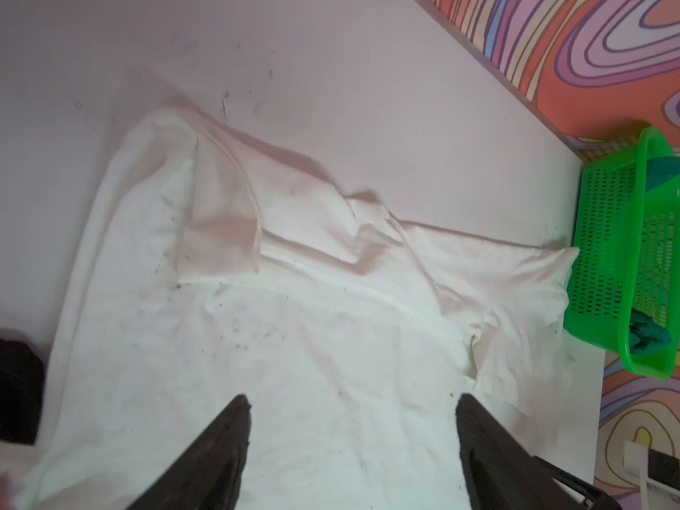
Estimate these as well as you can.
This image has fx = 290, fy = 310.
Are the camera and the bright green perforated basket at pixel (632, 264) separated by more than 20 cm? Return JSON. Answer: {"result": true}
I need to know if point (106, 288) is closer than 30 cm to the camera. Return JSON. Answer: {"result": true}
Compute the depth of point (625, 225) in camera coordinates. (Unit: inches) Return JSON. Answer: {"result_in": 16.6}
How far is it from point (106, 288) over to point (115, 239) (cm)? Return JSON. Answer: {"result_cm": 3.0}
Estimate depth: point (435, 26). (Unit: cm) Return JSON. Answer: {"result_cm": 33.4}
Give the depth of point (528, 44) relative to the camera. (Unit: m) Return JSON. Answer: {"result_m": 0.378}
